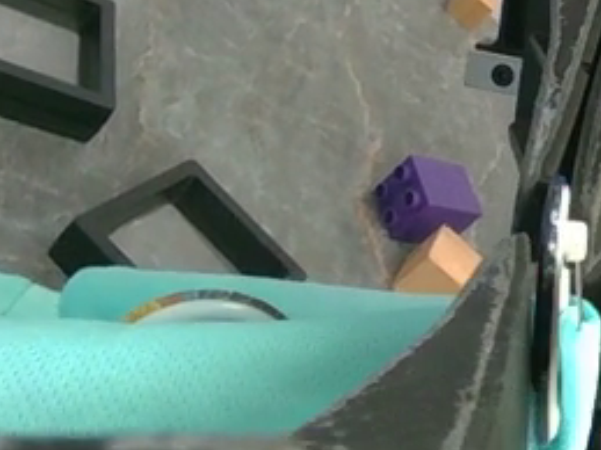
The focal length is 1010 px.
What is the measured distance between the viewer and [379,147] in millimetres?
559

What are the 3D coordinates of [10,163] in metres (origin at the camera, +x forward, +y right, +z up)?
(0.413, -0.103, 0.024)

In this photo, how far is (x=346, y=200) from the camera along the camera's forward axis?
0.514 m

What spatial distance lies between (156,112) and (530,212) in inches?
12.89

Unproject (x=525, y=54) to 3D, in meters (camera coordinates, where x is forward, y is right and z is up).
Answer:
(0.239, 0.054, 0.041)

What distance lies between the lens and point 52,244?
400 mm

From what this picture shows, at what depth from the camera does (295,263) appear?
441 mm

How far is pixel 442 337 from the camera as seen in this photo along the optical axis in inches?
4.09

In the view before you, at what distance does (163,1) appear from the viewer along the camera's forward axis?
523mm

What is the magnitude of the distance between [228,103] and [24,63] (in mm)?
99

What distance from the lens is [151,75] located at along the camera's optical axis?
488 millimetres

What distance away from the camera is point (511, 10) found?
9.64 inches

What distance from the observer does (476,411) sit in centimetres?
8.5

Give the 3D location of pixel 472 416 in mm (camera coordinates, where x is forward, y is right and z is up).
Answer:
(84, 14, -16)
